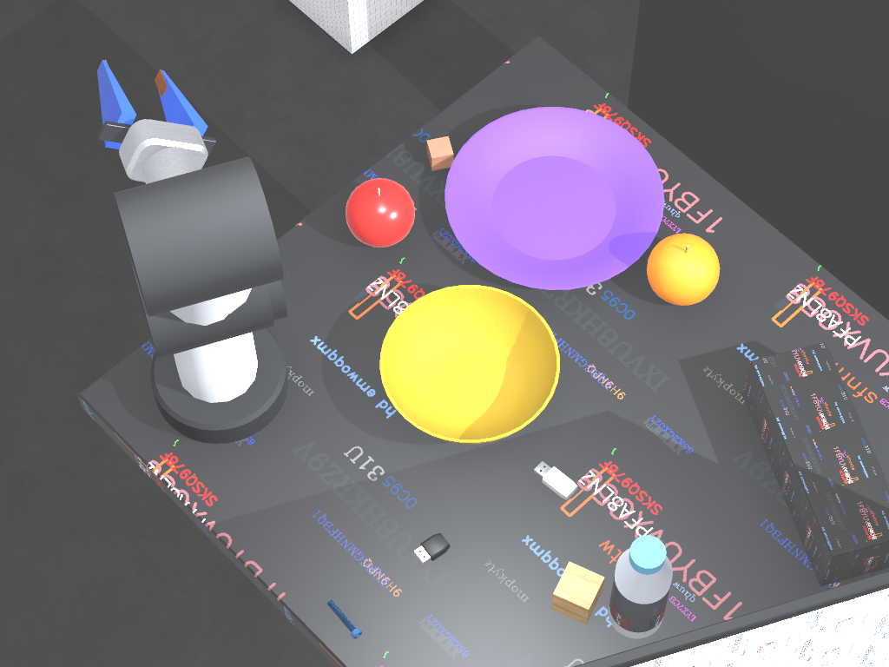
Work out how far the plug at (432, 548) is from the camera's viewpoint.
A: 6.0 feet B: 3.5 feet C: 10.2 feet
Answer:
A
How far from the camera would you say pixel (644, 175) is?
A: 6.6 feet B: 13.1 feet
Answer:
A
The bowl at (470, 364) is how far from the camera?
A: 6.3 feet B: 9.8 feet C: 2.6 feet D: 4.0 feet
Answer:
A
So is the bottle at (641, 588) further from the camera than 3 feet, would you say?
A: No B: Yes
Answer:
B
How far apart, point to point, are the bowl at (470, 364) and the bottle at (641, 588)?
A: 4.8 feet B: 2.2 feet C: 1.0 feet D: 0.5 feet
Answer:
C
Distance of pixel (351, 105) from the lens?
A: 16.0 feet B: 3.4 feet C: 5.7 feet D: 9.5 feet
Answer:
D
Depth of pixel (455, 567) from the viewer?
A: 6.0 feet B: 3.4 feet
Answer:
A
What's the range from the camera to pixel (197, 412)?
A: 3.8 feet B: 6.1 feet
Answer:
B
